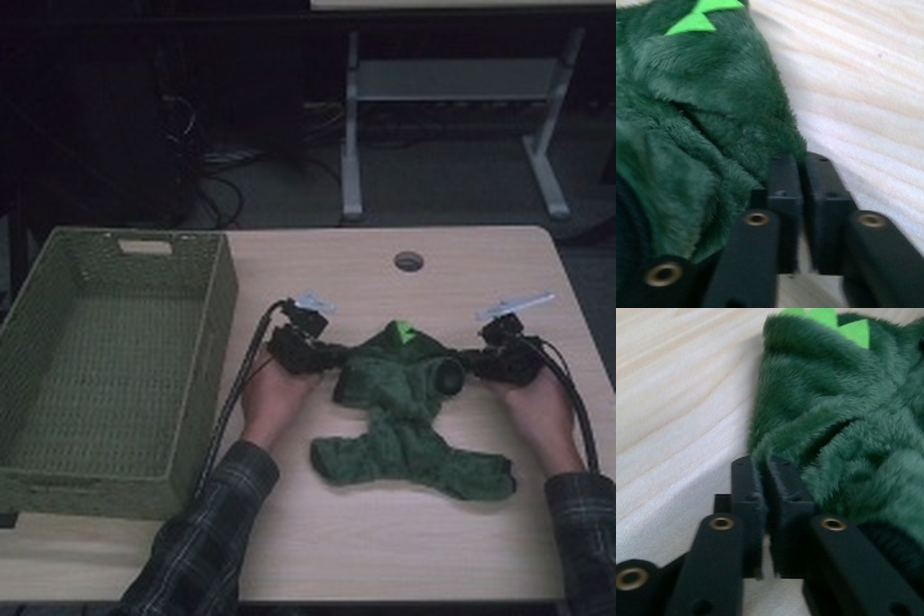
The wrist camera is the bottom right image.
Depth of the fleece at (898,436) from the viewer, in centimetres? 10.3 centimetres
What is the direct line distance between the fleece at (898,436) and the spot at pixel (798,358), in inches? 2.1 inches
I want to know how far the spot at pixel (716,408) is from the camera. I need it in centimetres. 13.7 centimetres
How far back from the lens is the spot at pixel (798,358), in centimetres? 12.5 centimetres
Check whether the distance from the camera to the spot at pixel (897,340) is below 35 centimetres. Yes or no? yes
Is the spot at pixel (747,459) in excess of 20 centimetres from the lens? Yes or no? no
